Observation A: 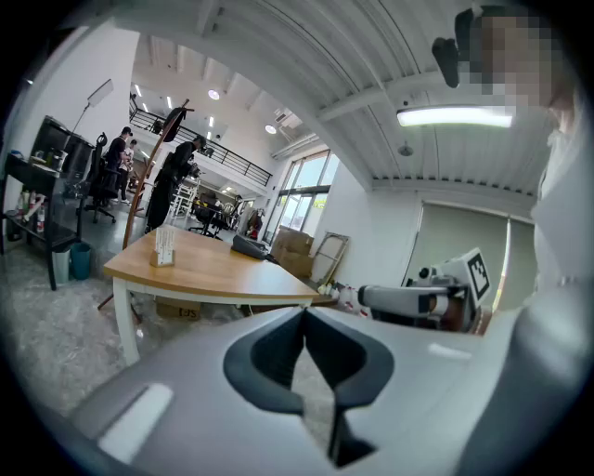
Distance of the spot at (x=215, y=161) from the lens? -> 5.04m.
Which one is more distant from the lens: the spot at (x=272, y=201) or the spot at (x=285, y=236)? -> The spot at (x=272, y=201).
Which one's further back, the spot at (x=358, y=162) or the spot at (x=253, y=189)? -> The spot at (x=253, y=189).
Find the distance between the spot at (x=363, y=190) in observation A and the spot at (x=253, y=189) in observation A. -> 5.23m.
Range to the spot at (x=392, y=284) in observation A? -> 2.18m.
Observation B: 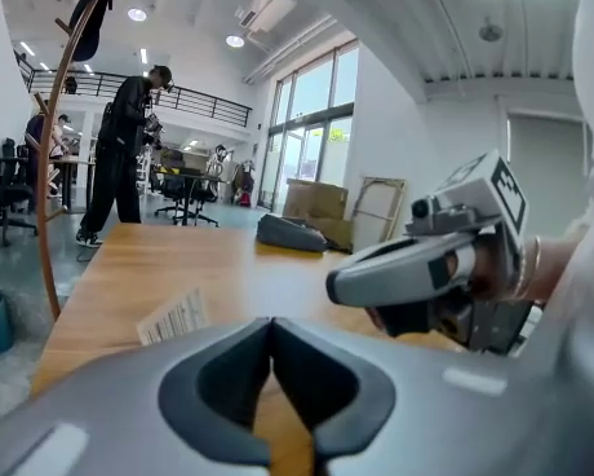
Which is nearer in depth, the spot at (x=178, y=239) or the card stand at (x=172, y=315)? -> The card stand at (x=172, y=315).
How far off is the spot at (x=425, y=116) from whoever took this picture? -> 2.23m.
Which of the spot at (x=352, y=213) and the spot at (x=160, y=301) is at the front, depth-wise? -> The spot at (x=160, y=301).
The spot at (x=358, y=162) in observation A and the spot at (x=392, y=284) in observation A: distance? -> 2.33m.
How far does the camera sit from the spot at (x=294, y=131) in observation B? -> 4.75m.
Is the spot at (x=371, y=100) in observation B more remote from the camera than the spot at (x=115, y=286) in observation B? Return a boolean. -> True
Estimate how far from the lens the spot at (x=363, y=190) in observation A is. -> 3.07m.
